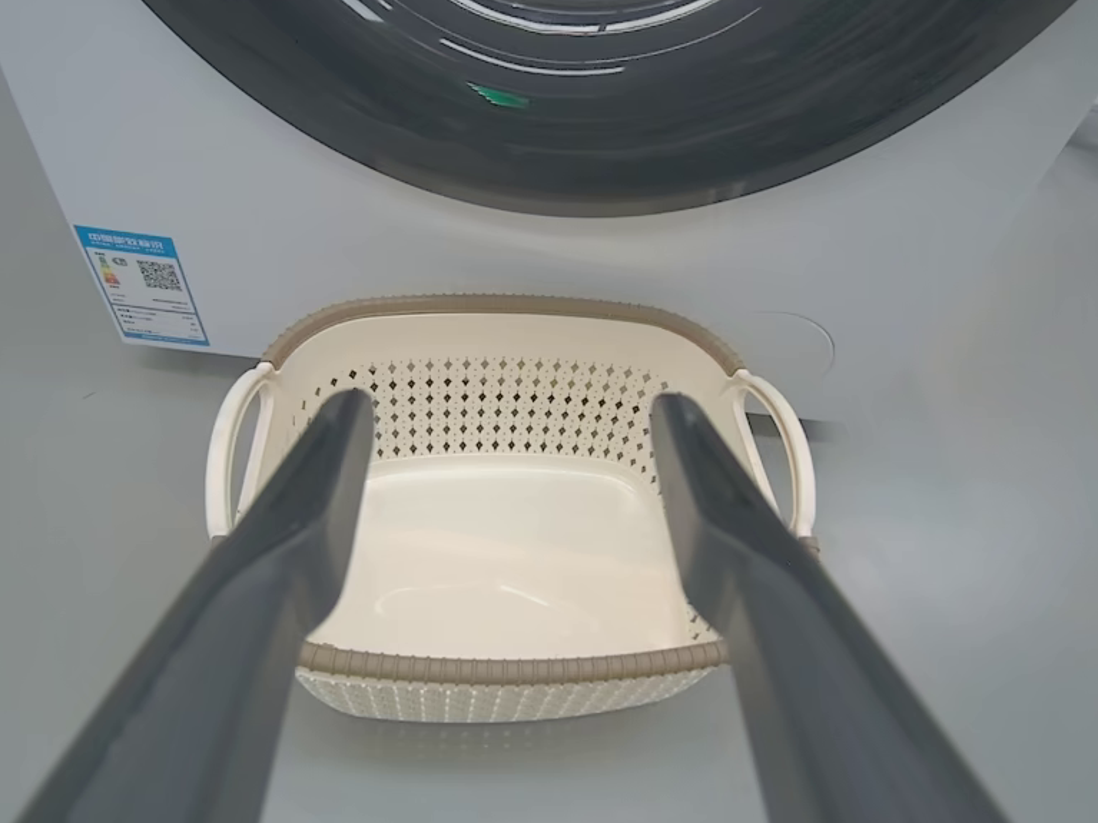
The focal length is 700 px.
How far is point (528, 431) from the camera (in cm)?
50.3
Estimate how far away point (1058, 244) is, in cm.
82.1
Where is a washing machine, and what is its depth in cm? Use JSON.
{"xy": [667, 50], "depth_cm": 32.5}
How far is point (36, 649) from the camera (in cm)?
39.5
